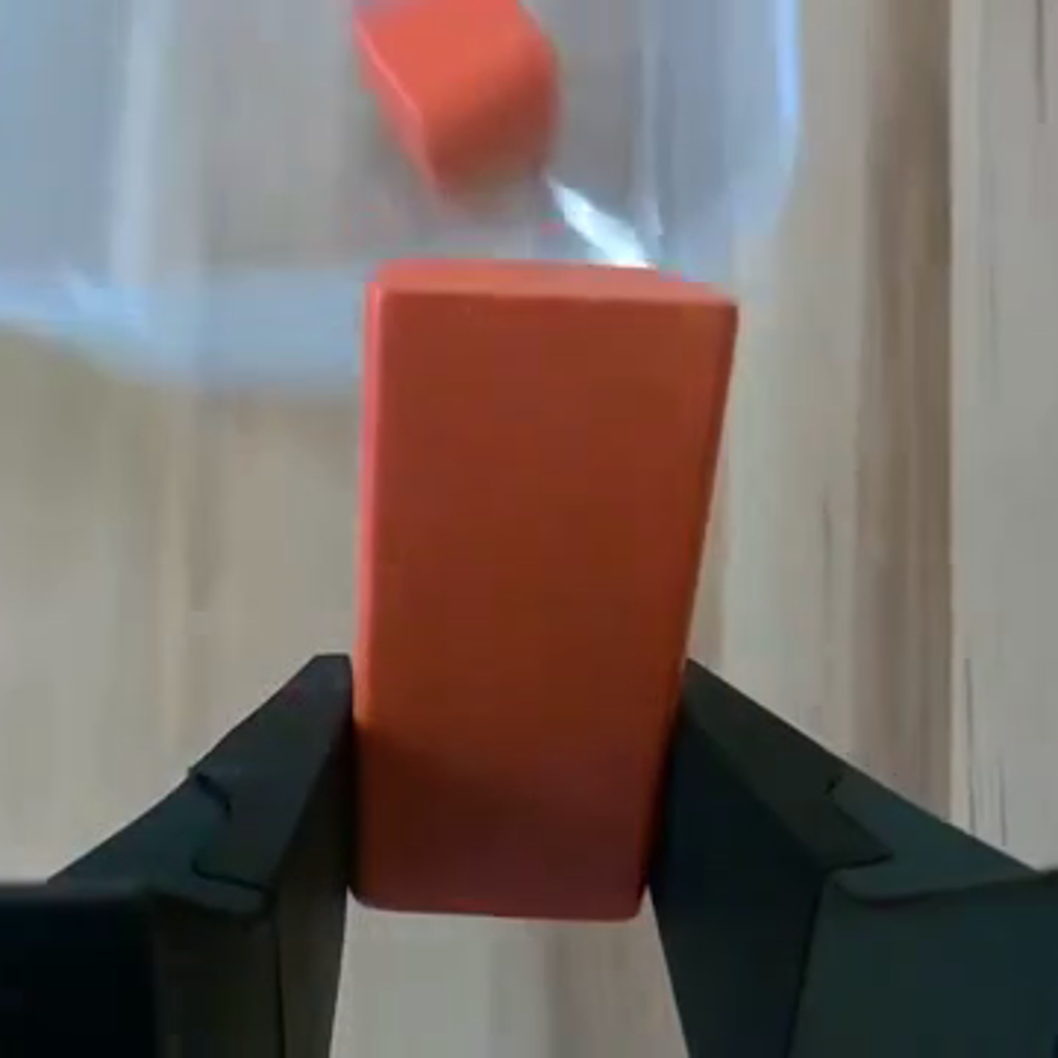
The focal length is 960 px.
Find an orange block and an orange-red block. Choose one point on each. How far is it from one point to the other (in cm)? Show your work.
Orange block: pixel (548, 365), depth: about 7.5 cm
Orange-red block: pixel (454, 54), depth: about 18.1 cm
Difference in the image plane: about 7.9 cm
Depth difference = 18.1 - 7.5 = 10.6 cm
Distance = sqrt(difference in the image plane^2 + depth difference^2) = sqrt(7.9^2 + 10.6^2) = 13.2 cm
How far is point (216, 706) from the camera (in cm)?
20.8
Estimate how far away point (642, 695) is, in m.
0.084
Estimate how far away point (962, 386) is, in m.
0.192
